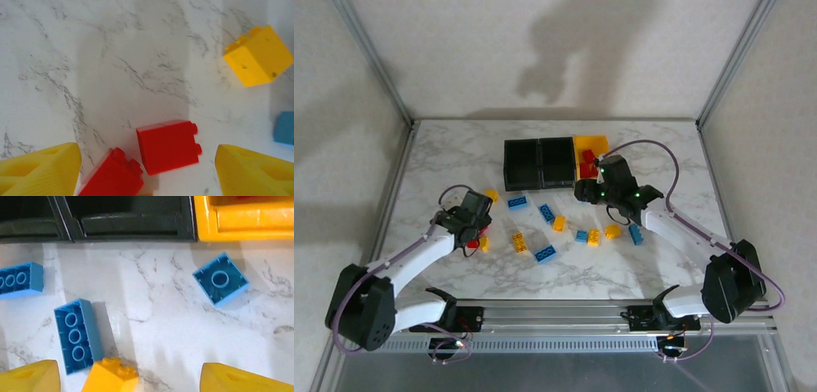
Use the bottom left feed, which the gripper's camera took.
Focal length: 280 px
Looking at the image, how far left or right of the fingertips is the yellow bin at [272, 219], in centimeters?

Estimate: 9.9 cm right.

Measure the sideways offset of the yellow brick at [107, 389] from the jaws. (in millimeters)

Something like 18 mm left.

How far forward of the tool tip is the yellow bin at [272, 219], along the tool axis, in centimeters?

About 12.5 cm.

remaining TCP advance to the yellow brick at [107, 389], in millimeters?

Approximately 94 mm.

